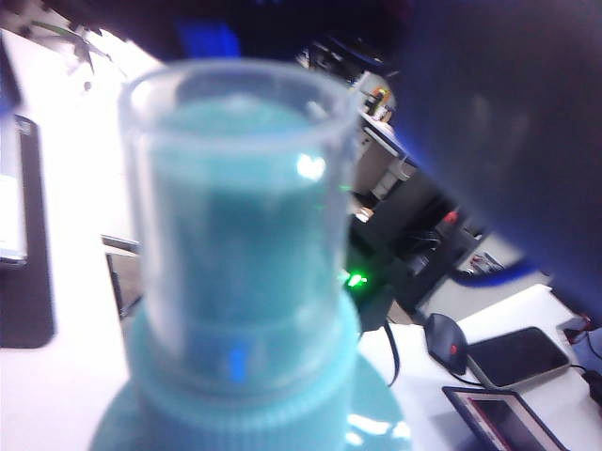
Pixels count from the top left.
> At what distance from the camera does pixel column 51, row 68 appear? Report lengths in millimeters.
614 millimeters from the camera.
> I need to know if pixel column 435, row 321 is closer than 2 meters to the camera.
yes
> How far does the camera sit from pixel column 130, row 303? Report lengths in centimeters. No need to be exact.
The depth is 35 centimeters.
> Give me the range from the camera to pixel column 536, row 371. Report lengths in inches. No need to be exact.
Estimated at 29 inches.
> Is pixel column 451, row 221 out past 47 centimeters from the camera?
no
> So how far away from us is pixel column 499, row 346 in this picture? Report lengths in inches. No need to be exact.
That's 29 inches.
